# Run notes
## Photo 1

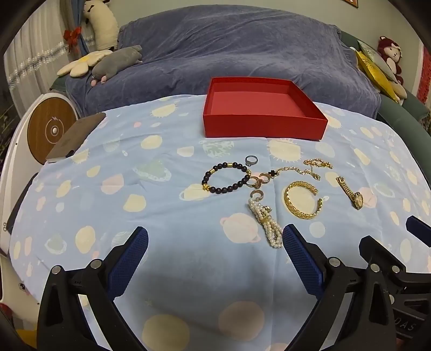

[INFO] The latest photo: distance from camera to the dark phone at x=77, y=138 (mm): 344
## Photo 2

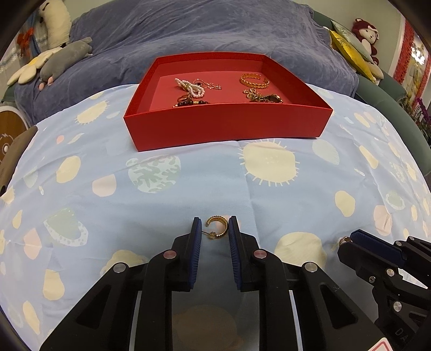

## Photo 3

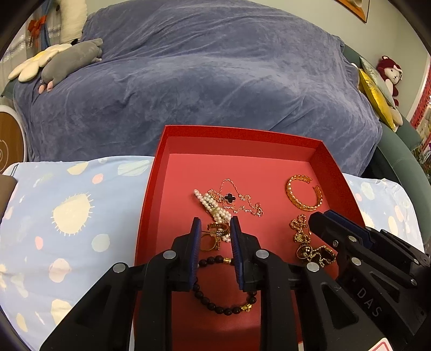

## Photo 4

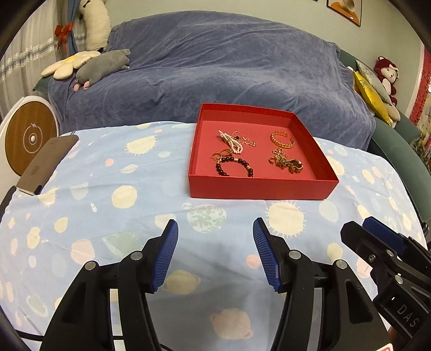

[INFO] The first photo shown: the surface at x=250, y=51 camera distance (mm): 871
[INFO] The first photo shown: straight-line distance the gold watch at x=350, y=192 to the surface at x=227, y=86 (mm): 418
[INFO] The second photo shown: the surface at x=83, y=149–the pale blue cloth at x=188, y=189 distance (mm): 168
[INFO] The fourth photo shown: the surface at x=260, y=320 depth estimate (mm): 137
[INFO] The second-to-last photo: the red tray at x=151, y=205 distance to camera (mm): 148
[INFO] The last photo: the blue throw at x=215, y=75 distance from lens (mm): 720
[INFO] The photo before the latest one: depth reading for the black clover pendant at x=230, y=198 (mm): 197
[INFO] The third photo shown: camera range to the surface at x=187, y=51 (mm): 658
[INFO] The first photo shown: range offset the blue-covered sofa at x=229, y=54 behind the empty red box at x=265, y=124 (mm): 578
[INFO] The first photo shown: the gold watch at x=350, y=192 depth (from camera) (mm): 211
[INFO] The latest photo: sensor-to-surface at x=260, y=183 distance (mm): 222
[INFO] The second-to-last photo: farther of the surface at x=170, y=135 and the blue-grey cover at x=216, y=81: blue-grey cover at x=216, y=81
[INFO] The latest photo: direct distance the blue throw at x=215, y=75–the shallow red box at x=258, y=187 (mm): 732
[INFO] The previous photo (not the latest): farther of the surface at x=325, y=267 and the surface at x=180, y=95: surface at x=180, y=95
